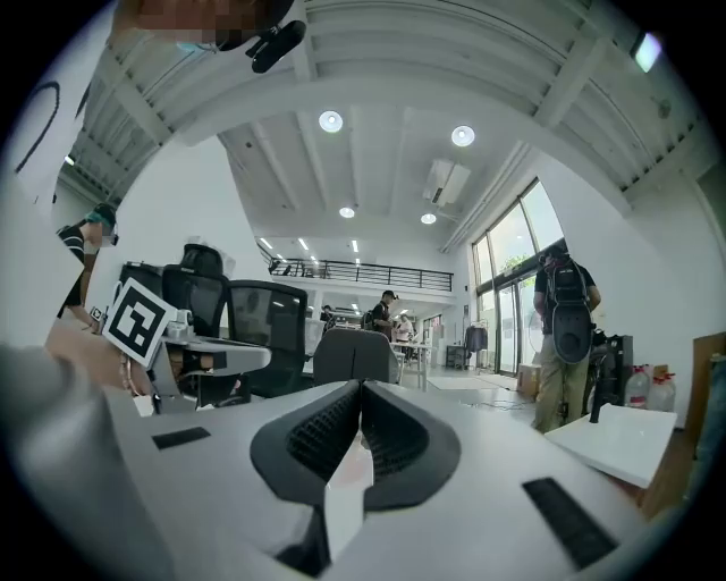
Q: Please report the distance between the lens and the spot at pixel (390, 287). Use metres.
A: 6.57 m.
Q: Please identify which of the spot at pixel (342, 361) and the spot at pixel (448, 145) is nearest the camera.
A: The spot at pixel (342, 361).
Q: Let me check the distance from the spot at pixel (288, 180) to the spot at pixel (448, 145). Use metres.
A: 5.73 m.
